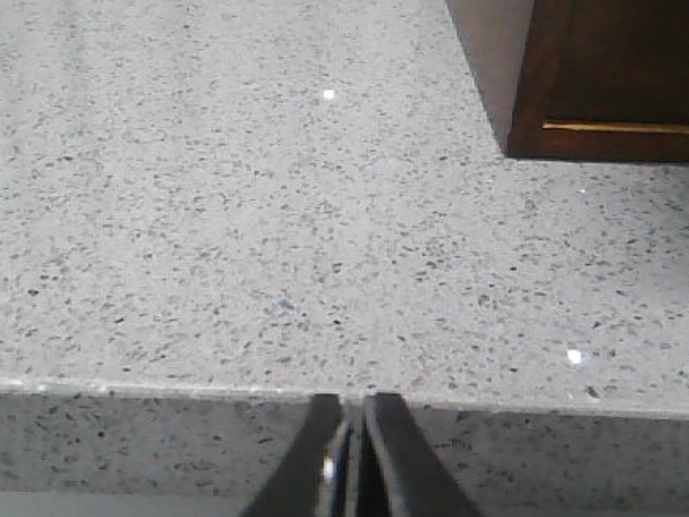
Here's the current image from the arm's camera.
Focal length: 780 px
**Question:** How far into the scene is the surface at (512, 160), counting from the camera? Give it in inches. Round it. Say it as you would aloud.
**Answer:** eleven inches

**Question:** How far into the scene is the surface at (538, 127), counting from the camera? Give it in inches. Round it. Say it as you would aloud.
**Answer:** eleven inches

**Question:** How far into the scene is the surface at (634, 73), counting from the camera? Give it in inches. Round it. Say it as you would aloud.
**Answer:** ten inches

